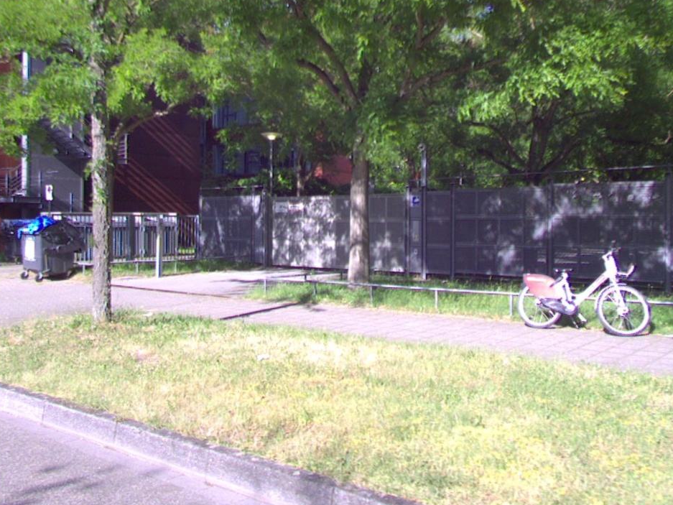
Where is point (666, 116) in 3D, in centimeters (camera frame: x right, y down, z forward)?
(699, -280, 1519)

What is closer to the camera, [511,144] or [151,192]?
[511,144]

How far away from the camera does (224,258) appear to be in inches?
834

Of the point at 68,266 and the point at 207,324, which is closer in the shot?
the point at 207,324

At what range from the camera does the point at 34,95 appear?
1547 cm

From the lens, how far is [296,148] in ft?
79.3

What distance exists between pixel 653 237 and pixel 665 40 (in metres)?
7.10

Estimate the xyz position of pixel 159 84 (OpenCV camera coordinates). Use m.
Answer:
(-3.68, -3.41, 14.69)

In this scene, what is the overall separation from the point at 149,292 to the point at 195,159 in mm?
21164

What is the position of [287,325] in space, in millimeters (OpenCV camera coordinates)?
(-658, 942, 9612)

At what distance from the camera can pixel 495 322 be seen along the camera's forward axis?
33.0 feet

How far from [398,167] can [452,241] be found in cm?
2331

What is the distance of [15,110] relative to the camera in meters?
15.5

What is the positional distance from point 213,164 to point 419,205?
26.8 metres

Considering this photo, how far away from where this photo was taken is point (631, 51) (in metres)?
8.67

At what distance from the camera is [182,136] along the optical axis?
34.9 m

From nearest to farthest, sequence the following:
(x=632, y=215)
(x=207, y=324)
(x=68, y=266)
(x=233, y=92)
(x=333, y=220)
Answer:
1. (x=207, y=324)
2. (x=632, y=215)
3. (x=233, y=92)
4. (x=68, y=266)
5. (x=333, y=220)

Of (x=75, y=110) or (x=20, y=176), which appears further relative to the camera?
(x=20, y=176)

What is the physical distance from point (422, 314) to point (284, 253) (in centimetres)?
1116

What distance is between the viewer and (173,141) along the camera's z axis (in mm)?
34533

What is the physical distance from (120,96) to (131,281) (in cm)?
474

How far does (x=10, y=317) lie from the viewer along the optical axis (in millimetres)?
11653

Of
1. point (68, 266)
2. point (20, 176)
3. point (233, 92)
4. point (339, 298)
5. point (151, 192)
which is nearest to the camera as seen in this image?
point (339, 298)
